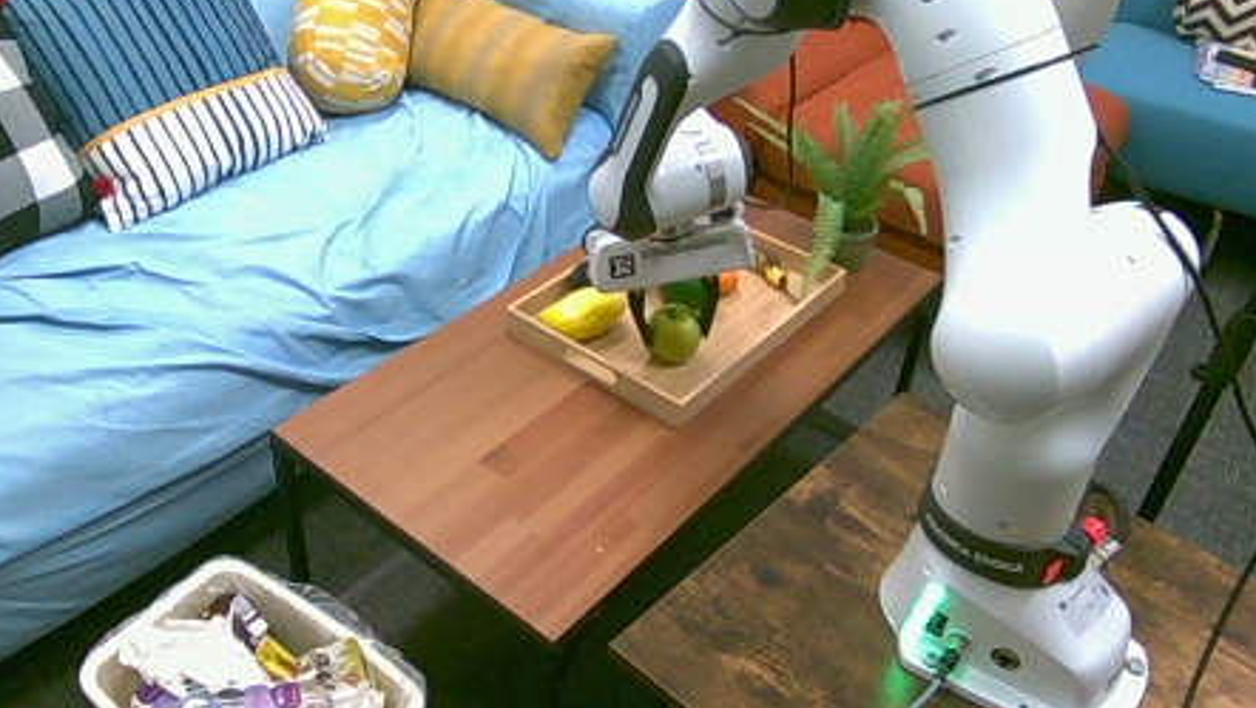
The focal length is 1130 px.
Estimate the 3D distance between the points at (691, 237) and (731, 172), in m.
0.17
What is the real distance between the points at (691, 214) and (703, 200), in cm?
1.9
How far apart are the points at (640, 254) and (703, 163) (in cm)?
20.0
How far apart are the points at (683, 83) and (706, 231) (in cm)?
32.3
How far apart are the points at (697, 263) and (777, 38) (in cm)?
40.9
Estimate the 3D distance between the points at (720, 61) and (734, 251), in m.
0.38
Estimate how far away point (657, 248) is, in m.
1.37
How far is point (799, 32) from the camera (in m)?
1.02
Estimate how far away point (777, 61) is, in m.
1.05
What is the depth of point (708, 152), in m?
1.20
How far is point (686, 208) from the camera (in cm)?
119.7
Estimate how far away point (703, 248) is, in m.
1.37
